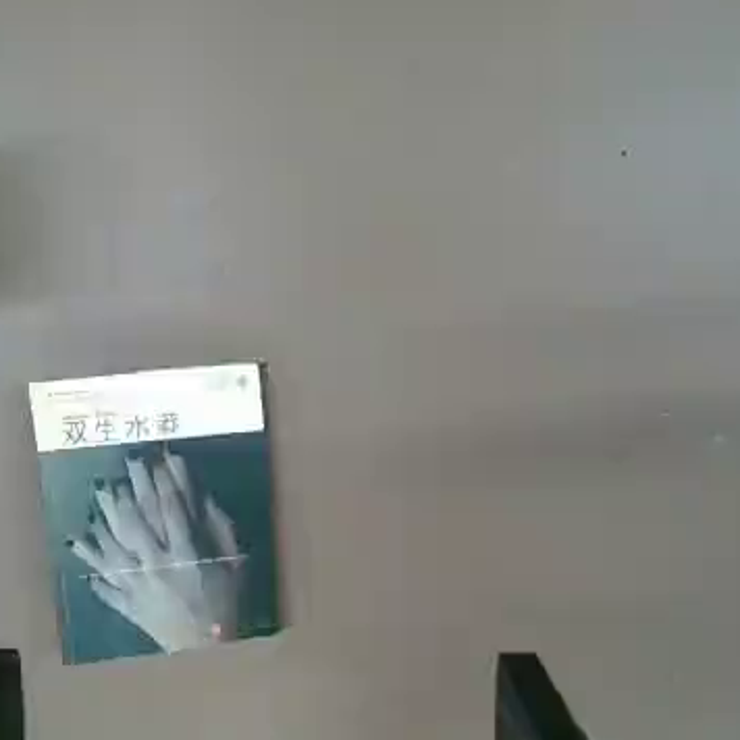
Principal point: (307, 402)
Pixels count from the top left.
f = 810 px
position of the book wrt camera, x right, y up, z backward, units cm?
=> -10.9, -6.7, -59.5
